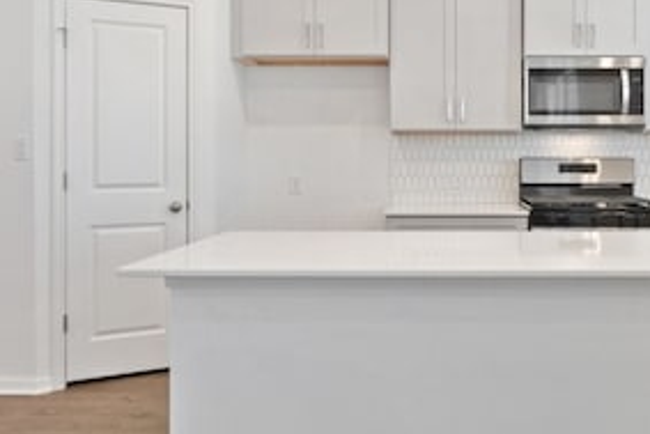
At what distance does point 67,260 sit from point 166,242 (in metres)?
0.47

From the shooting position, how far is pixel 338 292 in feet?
7.62

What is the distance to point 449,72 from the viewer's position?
424 cm

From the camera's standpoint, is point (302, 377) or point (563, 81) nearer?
point (302, 377)

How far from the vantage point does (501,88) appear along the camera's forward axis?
13.7ft

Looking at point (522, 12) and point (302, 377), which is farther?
point (522, 12)

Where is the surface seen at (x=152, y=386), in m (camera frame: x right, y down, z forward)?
(-0.82, 0.83, 4.07)

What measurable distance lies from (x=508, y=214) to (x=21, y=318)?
251 cm

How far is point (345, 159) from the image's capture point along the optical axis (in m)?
4.66

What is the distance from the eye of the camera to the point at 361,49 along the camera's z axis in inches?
169

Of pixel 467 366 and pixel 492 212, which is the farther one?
pixel 492 212

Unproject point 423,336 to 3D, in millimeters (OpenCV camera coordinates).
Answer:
(307, 357, 2299)

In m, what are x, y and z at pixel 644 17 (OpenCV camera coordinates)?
(1.82, -1.14, 4.01)

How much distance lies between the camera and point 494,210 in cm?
424

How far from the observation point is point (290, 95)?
4.69 meters

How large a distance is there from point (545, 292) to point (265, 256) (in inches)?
33.9

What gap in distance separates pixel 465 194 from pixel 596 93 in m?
1.01

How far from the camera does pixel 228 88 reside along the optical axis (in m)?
4.46

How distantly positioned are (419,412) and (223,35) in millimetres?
2720

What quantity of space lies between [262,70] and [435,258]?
270 cm

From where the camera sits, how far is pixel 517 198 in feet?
14.7
